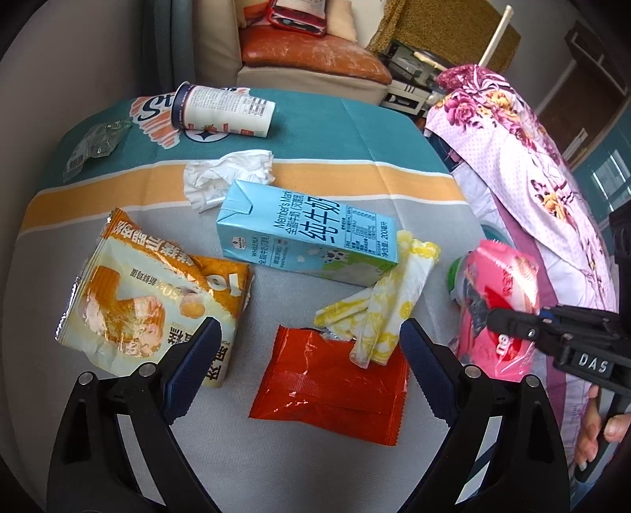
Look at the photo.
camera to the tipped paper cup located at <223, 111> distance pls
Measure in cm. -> Its depth is about 20.2 centimeters.
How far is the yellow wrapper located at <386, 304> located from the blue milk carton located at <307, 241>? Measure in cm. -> 6.5 centimeters
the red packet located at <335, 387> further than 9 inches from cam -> No
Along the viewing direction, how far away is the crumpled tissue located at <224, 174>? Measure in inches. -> Roughly 6.6 inches.
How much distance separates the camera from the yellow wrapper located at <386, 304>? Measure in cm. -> It's 15.0 centimeters away.
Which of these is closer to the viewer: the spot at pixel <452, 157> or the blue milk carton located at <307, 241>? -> The blue milk carton located at <307, 241> sits closer.
